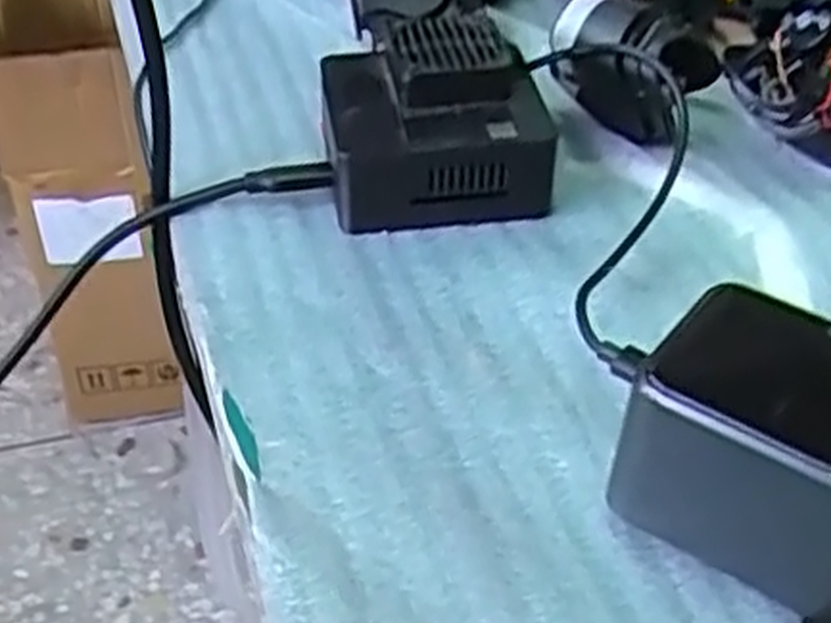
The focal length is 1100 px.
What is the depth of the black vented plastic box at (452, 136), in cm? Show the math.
Opposite edges: (323, 131), (557, 131)
Physical size ~ 8.3 cm
Size in the image = 557 - 323 = 234 px
Depth = focal length * physical size / size in the image = 1100 * 8.3 / 234 = 39.0 cm
